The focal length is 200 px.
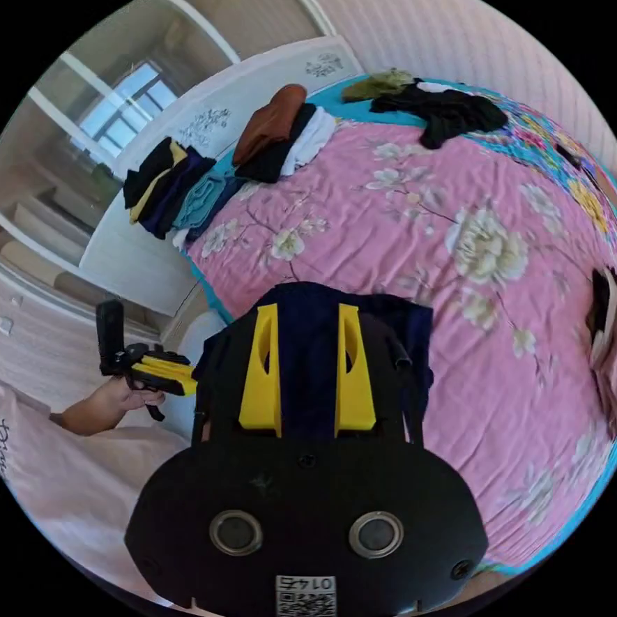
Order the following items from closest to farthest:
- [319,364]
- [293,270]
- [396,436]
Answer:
[396,436]
[319,364]
[293,270]

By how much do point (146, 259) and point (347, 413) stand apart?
4.464ft

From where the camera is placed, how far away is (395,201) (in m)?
0.32

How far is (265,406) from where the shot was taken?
0.06 meters

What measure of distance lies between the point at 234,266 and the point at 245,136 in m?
0.43

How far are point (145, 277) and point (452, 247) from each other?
1.46 metres

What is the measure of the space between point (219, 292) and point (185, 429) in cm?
30.5

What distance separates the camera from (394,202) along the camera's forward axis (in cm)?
32.4

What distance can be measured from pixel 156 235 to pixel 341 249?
591mm

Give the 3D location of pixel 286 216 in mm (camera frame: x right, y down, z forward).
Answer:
(-50, -204, 406)

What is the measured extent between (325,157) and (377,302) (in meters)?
0.45

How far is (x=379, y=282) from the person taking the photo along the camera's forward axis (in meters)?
0.28

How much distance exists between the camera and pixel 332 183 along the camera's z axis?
396 mm

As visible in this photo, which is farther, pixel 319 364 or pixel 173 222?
pixel 173 222

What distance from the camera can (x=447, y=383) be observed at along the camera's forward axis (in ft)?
0.66

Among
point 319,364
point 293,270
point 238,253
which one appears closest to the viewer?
point 319,364

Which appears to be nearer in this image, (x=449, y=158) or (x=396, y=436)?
(x=396, y=436)

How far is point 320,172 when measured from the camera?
16.85 inches

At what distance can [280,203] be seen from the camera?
433 mm

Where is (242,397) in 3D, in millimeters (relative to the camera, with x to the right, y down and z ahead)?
(-25, 33, 67)

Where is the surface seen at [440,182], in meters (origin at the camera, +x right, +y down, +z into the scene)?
(0.269, -0.256, 0.295)

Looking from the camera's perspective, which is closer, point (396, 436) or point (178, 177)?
point (396, 436)

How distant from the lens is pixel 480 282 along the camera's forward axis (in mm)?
220
